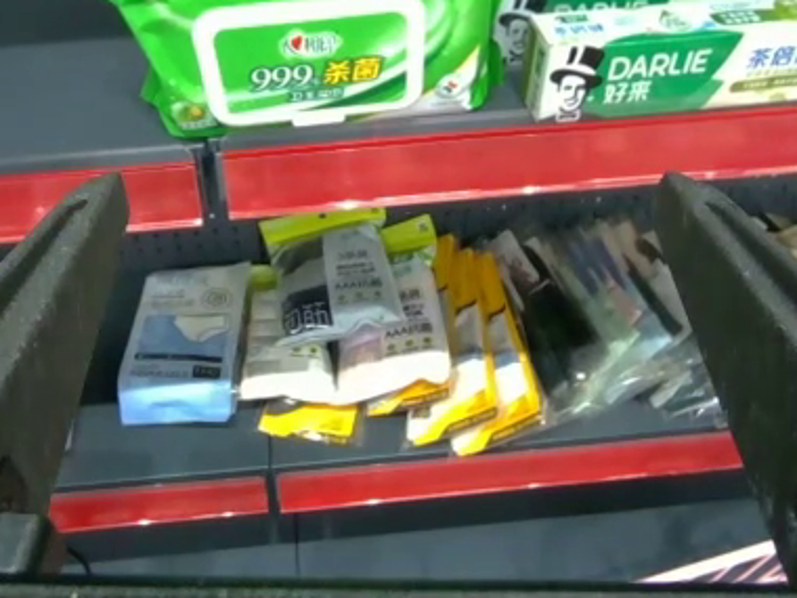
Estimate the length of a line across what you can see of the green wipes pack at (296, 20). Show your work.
Real size ≈ 17.9 cm
Edges: (135, 34), (495, 4)
Size in the image = sqrt((495 - 135)^2 + (34 - 4)^2) = 361 px
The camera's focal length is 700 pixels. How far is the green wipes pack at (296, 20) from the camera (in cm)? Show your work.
Depth = focal length * real size / size in the image = 700 * 17.9 / 361 = 34.7 cm
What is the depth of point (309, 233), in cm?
79.5
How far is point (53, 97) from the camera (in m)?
0.435
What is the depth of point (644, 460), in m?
0.733
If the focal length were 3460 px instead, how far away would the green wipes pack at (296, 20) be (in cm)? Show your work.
Depth = focal length * real size / size in the image = 3460 * 17.9 / 361 = 171.6 cm
